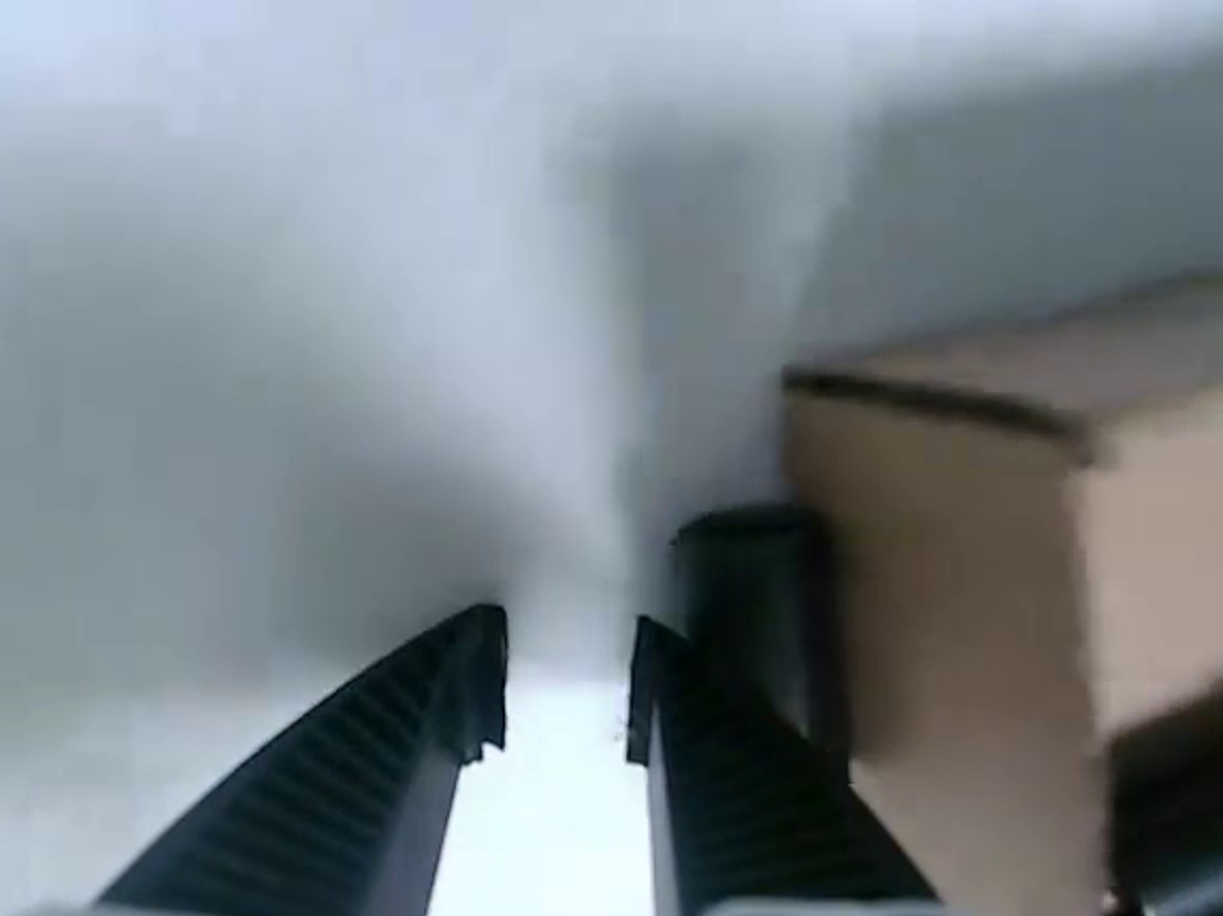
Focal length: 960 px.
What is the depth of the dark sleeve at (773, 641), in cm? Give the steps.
Physical span: about 1.8 cm
Endpoints: (702, 649), (838, 635)
Span in the image = sqrt((838 - 702)^2 + (649 - 635)^2) = 137 px
Distance from the camera = focal length * physical span / span in the image = 960 * 1.8 / 137 = 12.6 cm
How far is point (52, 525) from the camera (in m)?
0.104
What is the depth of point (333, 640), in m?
0.115
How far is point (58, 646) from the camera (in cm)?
10.9
